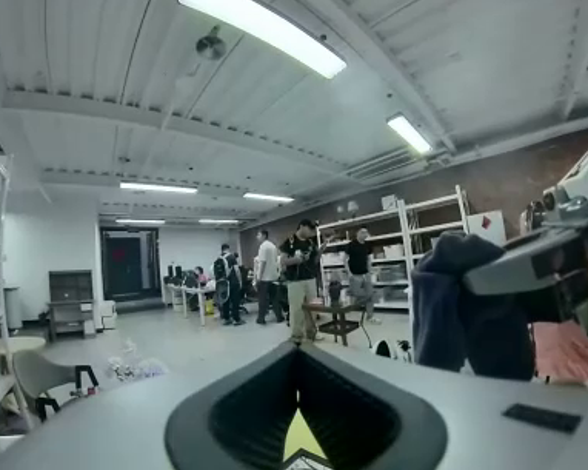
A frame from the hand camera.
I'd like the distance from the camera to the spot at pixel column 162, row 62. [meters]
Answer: 1.531 meters.
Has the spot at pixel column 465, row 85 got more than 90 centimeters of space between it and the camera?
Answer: Yes.
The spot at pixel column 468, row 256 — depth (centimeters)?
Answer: 17.8 centimeters.
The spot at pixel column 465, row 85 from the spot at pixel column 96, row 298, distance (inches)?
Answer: 273.3 inches.
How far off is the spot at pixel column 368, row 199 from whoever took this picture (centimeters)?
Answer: 494.1 centimeters.
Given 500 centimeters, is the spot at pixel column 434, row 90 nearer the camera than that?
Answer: Yes.
